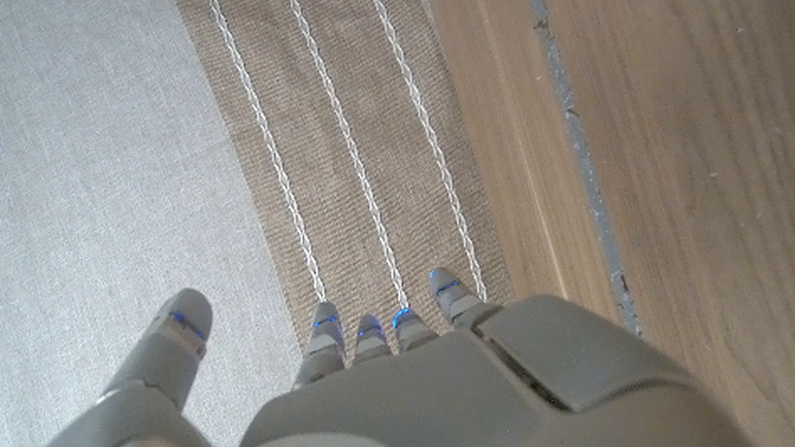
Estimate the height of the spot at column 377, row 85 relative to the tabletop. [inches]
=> 3.8in
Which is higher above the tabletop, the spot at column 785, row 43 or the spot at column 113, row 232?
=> the spot at column 113, row 232
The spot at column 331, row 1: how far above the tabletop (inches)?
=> 4.9in
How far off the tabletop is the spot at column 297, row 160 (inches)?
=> 9.2in
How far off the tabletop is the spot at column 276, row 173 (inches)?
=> 10.5in
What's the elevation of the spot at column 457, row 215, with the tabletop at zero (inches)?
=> 1.7in
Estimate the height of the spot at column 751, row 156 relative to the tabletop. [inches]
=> 0.0in
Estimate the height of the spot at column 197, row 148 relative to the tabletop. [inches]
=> 14.7in
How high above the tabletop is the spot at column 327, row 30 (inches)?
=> 5.6in
